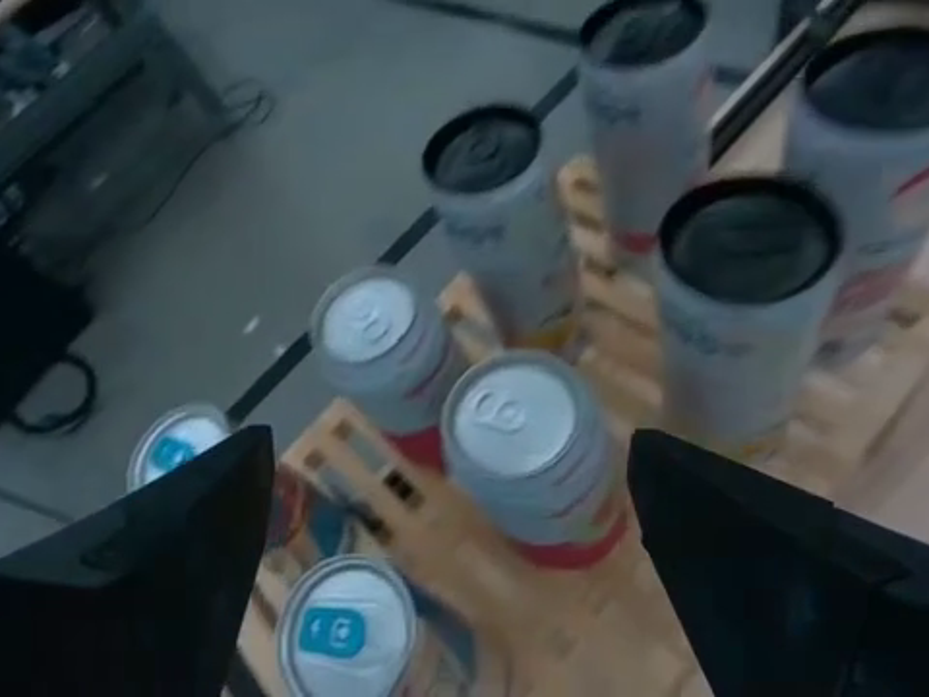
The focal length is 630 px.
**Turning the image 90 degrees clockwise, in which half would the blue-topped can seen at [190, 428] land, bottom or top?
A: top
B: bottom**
A

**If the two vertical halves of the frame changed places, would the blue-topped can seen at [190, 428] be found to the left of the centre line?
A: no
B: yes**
A

